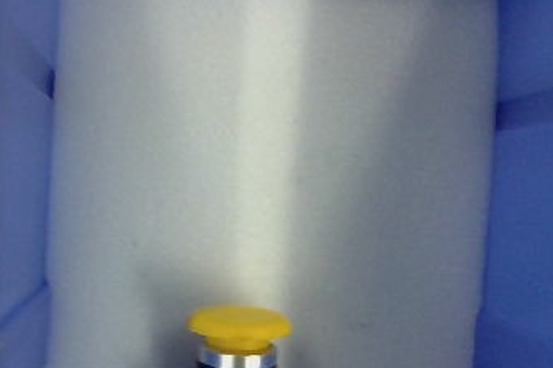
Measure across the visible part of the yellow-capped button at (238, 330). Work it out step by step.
Actual size ≈ 3.8 cm
Endpoints: (190, 330), (290, 330)
Size in the image = 290 - 190 = 100 px
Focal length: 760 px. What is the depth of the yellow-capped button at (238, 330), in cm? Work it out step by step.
Distance from the camera = focal length * actual size / size in the image = 760 * 3.8 / 100 = 28.9 cm
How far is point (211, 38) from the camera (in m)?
0.30
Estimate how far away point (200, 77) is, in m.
0.31
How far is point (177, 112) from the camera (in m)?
0.30
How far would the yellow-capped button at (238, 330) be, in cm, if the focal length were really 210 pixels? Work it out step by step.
Distance from the camera = focal length * actual size / size in the image = 210 * 3.8 / 100 = 8.0 cm
